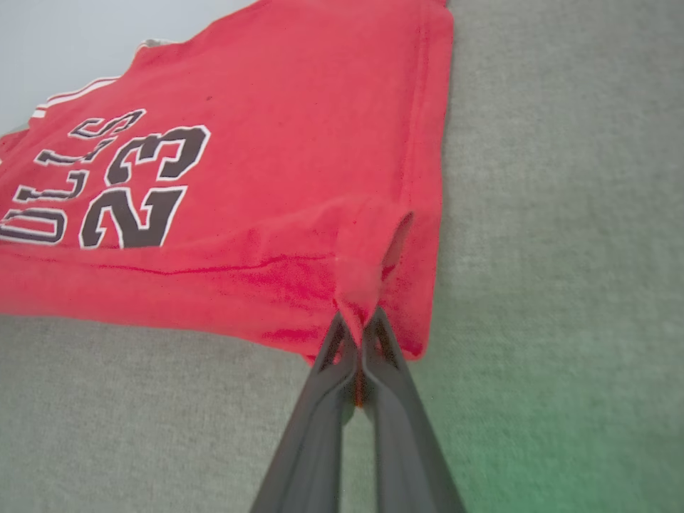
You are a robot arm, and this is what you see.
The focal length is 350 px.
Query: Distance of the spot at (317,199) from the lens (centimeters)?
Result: 17.4 cm.
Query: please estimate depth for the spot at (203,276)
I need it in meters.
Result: 0.180 m.
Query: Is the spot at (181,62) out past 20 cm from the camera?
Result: Yep.
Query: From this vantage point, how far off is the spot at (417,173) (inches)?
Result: 6.5 in.
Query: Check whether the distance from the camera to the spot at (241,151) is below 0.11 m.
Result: Nope.
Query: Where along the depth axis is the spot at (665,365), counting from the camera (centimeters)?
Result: 11.4 cm.
